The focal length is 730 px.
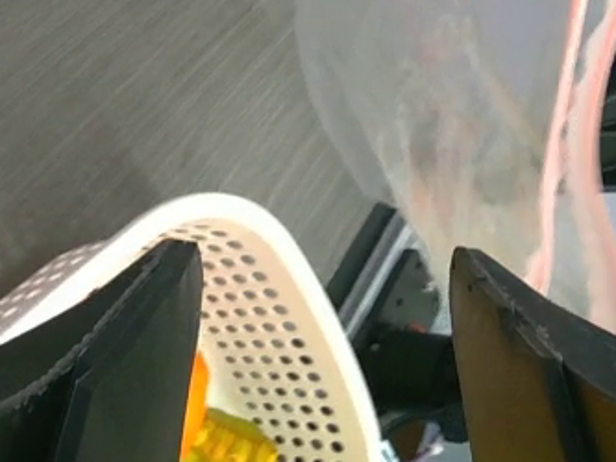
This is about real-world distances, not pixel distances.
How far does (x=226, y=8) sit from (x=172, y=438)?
344 millimetres

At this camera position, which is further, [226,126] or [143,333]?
[226,126]

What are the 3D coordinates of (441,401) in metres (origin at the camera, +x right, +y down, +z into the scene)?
(0.088, 0.111, 0.484)

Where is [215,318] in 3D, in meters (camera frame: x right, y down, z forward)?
(-0.049, 0.046, 0.393)

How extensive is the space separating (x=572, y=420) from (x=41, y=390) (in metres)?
0.055

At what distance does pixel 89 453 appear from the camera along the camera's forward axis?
0.279 ft

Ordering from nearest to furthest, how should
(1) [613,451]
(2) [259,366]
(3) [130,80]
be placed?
(1) [613,451], (3) [130,80], (2) [259,366]

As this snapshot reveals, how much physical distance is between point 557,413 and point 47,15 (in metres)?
0.320

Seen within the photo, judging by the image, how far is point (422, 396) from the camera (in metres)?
0.497

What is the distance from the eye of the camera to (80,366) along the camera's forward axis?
3.38 inches

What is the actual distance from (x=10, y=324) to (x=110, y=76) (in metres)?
0.166

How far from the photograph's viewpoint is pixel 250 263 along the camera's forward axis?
35.3 centimetres

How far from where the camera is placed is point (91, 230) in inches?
14.08

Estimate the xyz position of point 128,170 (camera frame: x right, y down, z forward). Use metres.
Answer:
(-0.092, -0.031, 0.375)

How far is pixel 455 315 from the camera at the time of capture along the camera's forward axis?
142 millimetres

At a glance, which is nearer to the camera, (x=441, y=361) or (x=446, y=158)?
(x=446, y=158)

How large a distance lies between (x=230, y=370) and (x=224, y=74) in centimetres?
17.1

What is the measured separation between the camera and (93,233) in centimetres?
35.9

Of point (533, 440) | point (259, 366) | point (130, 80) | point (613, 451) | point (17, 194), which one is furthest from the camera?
point (259, 366)

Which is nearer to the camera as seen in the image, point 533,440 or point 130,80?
point 533,440

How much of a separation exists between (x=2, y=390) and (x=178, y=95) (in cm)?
33.8

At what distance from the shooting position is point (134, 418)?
0.103 metres

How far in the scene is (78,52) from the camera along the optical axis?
1.147ft
